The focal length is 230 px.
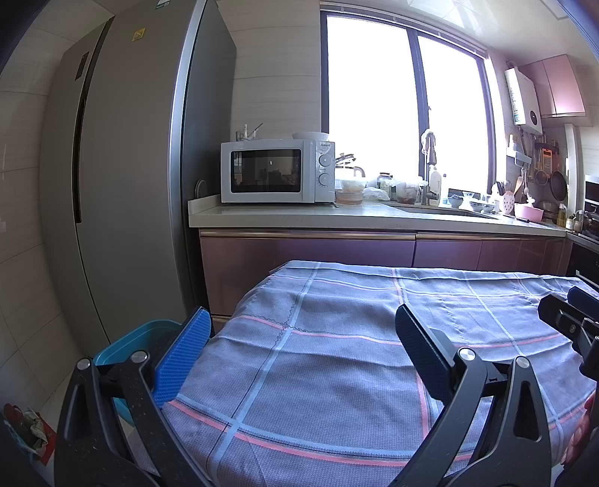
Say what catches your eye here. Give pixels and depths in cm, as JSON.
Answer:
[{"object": "teal bin", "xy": [124, 344], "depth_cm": 27.6}, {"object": "fridge", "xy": [124, 180], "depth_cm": 54.4}, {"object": "checked tablecloth", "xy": [337, 355], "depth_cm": 23.2}]

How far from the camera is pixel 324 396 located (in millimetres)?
180

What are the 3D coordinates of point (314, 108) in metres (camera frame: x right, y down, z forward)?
(0.068, -0.732, 1.116)

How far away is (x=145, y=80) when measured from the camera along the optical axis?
0.46 metres

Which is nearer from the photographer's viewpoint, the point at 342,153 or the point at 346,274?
the point at 346,274

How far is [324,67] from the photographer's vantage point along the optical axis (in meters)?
1.10

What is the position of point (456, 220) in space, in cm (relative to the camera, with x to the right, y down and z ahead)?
(56.0, -7.9, 70.4)

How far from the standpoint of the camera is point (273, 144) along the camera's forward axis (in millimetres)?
811

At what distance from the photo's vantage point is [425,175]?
116.3 centimetres

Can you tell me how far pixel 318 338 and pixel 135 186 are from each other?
66.4 cm

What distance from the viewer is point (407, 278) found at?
43.1cm

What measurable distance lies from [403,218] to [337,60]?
1174mm

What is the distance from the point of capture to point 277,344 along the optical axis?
0.25 metres

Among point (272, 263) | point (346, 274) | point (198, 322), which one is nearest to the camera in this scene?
point (198, 322)

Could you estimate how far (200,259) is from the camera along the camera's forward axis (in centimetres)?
75.9

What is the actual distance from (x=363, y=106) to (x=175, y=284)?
4.496 ft

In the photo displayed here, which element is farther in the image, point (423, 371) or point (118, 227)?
point (118, 227)

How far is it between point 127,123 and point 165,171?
0.815ft
